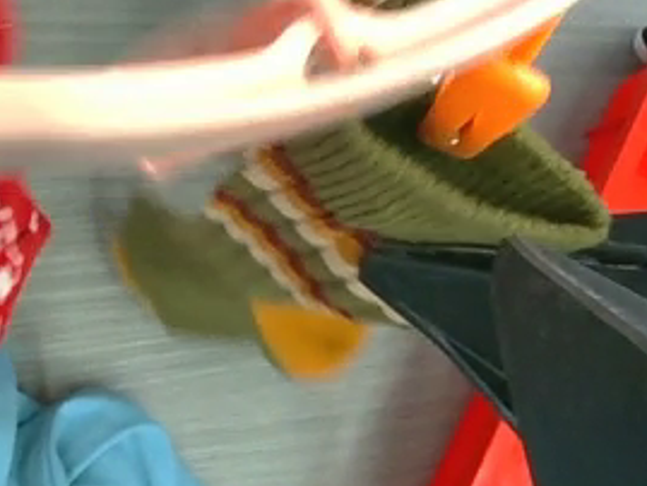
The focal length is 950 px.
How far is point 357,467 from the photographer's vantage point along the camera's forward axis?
1.752 ft

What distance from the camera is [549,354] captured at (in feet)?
0.423

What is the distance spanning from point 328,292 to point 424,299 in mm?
34

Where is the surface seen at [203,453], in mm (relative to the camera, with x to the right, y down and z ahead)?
(-63, 109, 503)

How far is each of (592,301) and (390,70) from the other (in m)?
0.043

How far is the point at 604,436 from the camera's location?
0.367 ft

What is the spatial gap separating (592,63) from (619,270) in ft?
1.509

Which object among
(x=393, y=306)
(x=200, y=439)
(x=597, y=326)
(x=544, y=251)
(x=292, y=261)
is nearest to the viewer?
(x=597, y=326)

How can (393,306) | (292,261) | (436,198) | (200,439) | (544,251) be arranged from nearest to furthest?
(544,251) < (436,198) < (393,306) < (292,261) < (200,439)

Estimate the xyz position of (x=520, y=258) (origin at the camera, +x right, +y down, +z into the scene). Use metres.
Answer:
(0.028, 0.002, 0.141)

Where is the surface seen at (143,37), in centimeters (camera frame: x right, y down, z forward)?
(-10.4, -11.9, 53.0)

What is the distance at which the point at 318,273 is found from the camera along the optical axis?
0.260 m

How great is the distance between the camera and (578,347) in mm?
119

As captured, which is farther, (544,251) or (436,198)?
(436,198)

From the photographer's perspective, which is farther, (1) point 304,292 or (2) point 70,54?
(2) point 70,54

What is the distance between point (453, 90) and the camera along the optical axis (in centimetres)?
19.1

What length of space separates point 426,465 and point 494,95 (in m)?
0.393

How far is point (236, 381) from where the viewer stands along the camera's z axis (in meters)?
0.516

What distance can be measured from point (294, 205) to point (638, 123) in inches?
14.29

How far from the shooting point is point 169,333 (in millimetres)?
506

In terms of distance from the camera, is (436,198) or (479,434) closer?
(436,198)

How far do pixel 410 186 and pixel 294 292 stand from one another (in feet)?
0.256

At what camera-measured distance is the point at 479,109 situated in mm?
192
